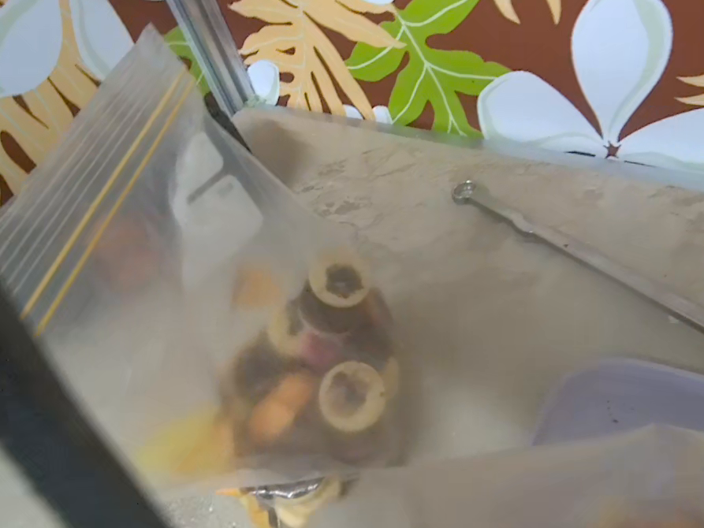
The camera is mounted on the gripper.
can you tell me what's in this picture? a see-through zip bag with a bunch of small colorful pieces in it sits on a beige surface, with a thin metal tool, part of a light purple object and a leafy floral print behind.
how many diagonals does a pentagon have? a pentagon has five diagonals.
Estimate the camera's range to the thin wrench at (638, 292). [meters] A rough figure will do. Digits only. 0.28
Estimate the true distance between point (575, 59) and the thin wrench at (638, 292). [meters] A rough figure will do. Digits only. 0.18
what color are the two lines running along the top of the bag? yellow-orange
